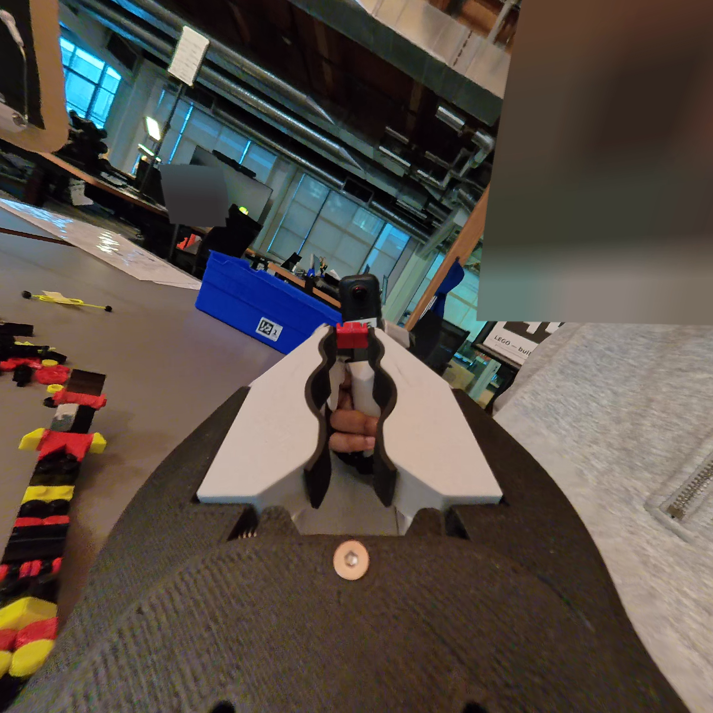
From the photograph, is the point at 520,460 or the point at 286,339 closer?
the point at 520,460

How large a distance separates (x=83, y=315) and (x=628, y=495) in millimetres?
485

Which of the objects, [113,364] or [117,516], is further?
[113,364]

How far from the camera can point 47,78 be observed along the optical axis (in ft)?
1.07

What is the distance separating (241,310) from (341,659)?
53.7 centimetres

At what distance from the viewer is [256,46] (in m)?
4.16

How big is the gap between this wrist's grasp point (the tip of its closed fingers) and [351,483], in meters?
0.19

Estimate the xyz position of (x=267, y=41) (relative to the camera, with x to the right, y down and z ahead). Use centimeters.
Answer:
(-116.9, -413.8, 393.3)

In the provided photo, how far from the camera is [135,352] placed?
0.30 metres

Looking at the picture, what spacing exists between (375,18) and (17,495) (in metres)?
3.14

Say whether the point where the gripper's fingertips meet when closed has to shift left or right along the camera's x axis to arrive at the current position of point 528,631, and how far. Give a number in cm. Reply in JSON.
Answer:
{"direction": "right", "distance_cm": 2.5}

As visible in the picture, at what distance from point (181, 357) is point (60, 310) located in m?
0.11

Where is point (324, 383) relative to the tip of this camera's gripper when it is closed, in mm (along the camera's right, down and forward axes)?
(-11, 24, -49)

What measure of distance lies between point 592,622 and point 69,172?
8.675 ft

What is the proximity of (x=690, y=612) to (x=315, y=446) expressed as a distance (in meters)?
0.20

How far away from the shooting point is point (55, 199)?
378.6 centimetres

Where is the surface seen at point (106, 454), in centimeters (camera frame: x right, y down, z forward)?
(-15.1, 5.9, 18.0)

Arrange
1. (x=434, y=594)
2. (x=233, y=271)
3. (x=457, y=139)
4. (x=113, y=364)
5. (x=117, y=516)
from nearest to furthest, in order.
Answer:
(x=434, y=594)
(x=117, y=516)
(x=113, y=364)
(x=233, y=271)
(x=457, y=139)

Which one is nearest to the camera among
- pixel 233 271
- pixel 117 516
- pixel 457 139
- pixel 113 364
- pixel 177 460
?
pixel 177 460

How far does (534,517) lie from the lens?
2.37 inches

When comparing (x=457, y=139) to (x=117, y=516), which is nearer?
(x=117, y=516)

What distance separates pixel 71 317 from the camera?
0.30m

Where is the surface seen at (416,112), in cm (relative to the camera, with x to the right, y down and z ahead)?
(72.2, -293.5, 360.2)

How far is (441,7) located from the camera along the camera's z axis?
2.29 meters

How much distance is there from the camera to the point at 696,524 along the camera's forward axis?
6.08 inches

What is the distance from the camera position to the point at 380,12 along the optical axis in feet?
6.85

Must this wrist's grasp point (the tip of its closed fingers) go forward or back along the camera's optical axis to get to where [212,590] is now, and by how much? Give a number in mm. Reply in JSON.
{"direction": "back", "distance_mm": 106}
